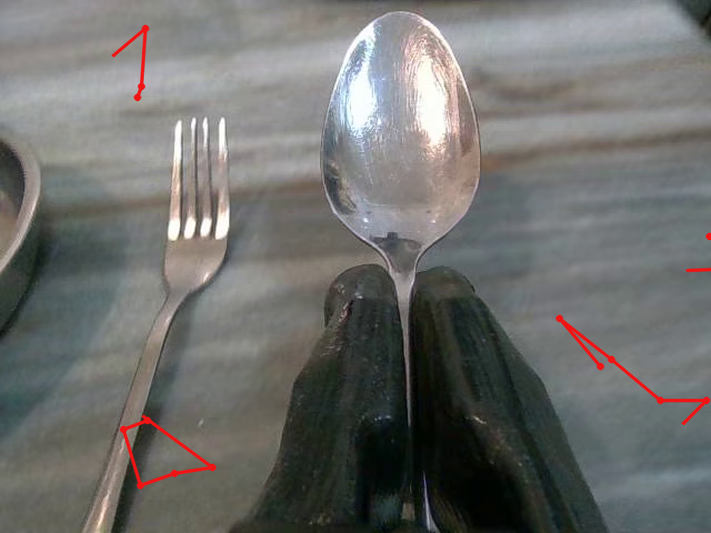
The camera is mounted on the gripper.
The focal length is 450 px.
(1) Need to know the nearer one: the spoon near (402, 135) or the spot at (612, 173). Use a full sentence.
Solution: Out of the spoon near (402, 135) and the spot at (612, 173), closest to the camera is the spoon near (402, 135).
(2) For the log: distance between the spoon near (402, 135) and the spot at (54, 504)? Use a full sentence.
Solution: The straight-line distance between the spoon near (402, 135) and the spot at (54, 504) is 126 millimeters.
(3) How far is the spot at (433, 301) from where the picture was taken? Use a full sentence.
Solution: Relative to the camera, the spot at (433, 301) sits at a depth of 81 millimeters.
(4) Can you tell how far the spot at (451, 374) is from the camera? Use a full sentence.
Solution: The distance between the lens and the spot at (451, 374) is 65 millimeters.
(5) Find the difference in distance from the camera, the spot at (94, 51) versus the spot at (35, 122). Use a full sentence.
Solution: The spot at (94, 51) is farther from the camera than the spot at (35, 122) by 46 millimeters.
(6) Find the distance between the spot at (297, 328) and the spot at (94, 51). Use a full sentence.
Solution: A straight line from the spot at (297, 328) to the spot at (94, 51) would be 236 millimeters long.
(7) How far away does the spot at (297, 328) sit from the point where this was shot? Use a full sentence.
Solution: The camera is separated from the spot at (297, 328) by 136 millimeters.
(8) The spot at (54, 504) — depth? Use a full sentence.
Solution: Measured from the camera, the spot at (54, 504) is 110 millimeters away.
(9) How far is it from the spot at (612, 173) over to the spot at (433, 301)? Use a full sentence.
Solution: The spot at (433, 301) lies at a distance from the spot at (612, 173) of about 127 millimeters.
